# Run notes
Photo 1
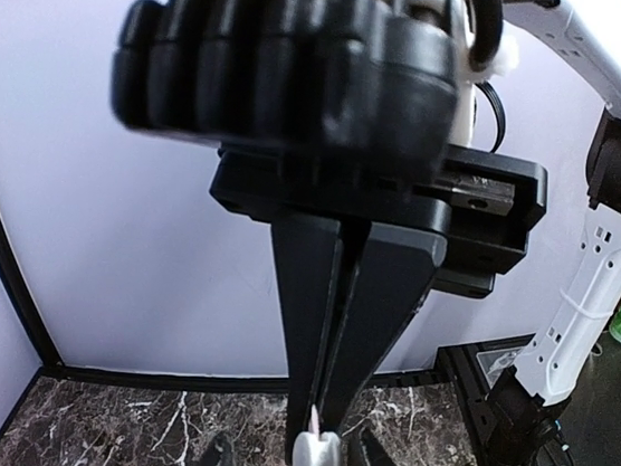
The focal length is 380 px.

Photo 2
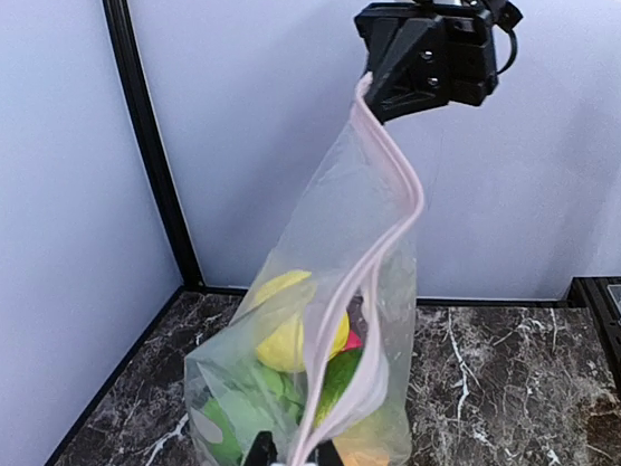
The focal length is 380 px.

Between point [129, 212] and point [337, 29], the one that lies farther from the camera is point [129, 212].
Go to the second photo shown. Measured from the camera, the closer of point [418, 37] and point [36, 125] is point [418, 37].
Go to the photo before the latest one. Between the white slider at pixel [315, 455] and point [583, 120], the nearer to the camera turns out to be the white slider at pixel [315, 455].
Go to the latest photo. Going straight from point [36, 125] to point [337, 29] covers 16.9 inches.
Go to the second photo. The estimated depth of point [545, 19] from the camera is 15.5 inches.
